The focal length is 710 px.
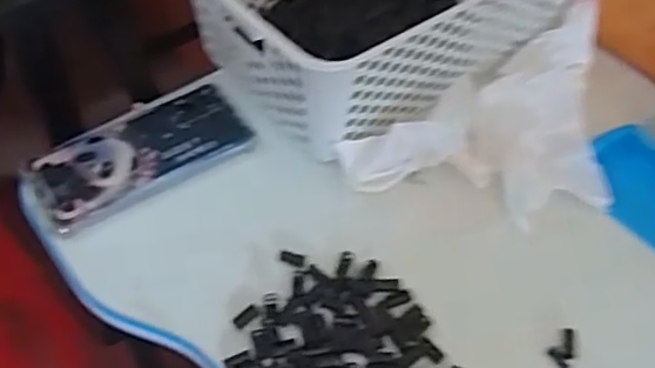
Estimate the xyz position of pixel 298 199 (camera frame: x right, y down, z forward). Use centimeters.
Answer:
(-2.1, 1.1, 52.7)

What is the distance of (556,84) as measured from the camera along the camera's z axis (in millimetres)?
581

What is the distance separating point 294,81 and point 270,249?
0.391 ft

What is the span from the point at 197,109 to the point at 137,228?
4.55 inches

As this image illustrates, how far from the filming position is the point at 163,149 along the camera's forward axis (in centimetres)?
54.7

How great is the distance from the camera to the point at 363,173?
532 mm

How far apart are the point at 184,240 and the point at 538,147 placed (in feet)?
0.900

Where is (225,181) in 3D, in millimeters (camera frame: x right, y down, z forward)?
(-78, -2, 544)

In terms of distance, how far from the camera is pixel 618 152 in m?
0.597

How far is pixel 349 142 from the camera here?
21.22 inches

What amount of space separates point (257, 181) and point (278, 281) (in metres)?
0.093

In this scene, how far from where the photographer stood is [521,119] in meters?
0.566

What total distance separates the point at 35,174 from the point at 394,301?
0.923ft

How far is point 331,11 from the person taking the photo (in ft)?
2.166

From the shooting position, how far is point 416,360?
1.471 ft

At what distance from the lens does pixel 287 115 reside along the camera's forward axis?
543 mm

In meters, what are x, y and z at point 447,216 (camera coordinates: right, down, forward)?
(0.087, 0.024, 0.519)
